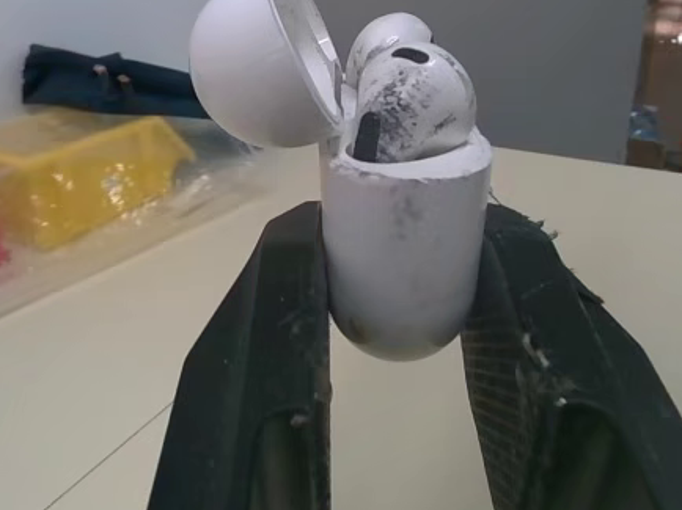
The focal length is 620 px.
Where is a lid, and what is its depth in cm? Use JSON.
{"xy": [256, 55], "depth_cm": 6.9}
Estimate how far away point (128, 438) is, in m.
0.285
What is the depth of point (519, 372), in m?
0.063
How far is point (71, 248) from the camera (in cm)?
44.4
